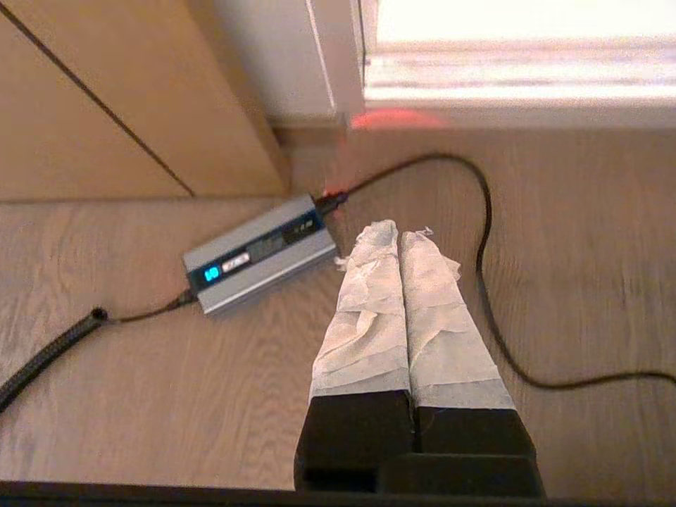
Question: Could you estimate how far the spot at pixel column 205, row 349 is from the camera?
Answer: 72.9 centimeters or so.

Question: Is the spot at pixel column 289, row 262 at less than 50 centimeters from the camera? Answer yes or no.
Answer: no

Question: For this image, determine the depth of the spot at pixel column 662, row 473.
Answer: It's roughly 59.7 centimeters from the lens.

Question: How far away from the viewer does the spot at pixel column 232, row 341 sit?
Answer: It's 72.8 centimeters away.

Question: How far away does the spot at pixel column 112, row 295 sit from the point where this was shot?
Answer: Roughly 78.2 centimeters.

Question: At what distance from the camera does the spot at pixel column 148, row 177 appear?
Answer: The camera is 72.1 centimeters from the spot at pixel column 148, row 177.

Question: depth from camera for the spot at pixel column 578, row 94
Answer: Maybe 69.9 centimeters.

